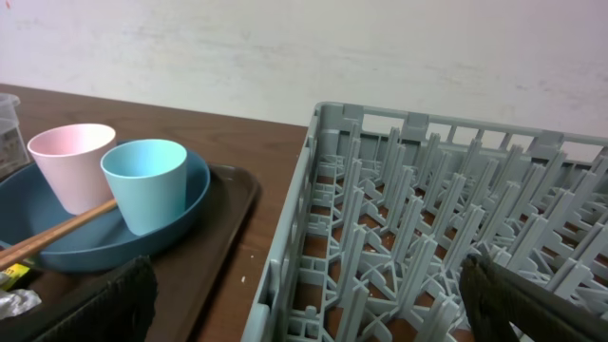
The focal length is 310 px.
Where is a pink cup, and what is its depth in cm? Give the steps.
Pixel: (60, 160)
Edges: (47, 180), (112, 148)
Span in the image = √((112 − 47)² + (180 − 148)²) = 72 px
Actual span ≈ 6.9 cm
Depth = focal length × actual span ÷ span in the image = 310 × 6.9 ÷ 72 = 29.7 cm
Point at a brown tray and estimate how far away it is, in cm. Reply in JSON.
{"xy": [188, 264], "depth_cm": 30.2}
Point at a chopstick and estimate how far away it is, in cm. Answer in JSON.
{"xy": [28, 247], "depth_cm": 22.9}
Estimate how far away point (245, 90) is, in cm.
60.7
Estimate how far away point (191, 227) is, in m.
0.346
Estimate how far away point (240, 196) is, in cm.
40.4
